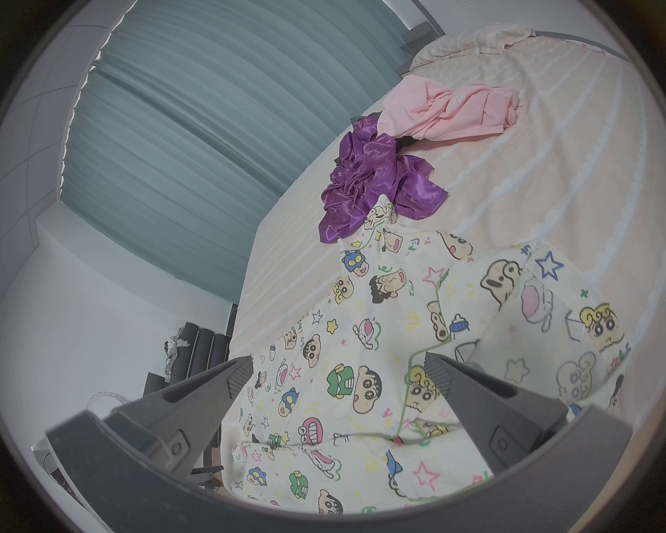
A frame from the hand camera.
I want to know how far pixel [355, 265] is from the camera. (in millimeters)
294
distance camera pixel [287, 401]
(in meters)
0.266
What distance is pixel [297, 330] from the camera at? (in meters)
0.340
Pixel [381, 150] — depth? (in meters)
0.341
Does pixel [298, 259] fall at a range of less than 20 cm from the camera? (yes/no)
No.
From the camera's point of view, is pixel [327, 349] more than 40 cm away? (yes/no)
No.
